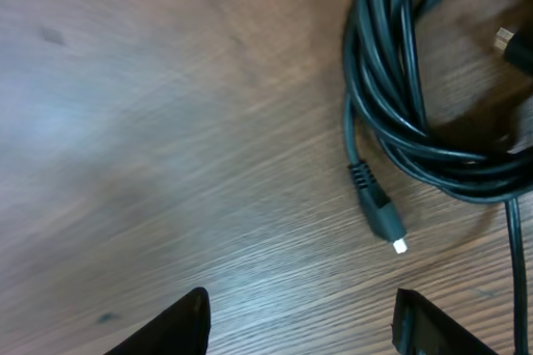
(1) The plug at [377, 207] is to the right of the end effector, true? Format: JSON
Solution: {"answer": true}
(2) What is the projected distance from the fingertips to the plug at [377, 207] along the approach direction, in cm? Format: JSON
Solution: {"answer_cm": 7}
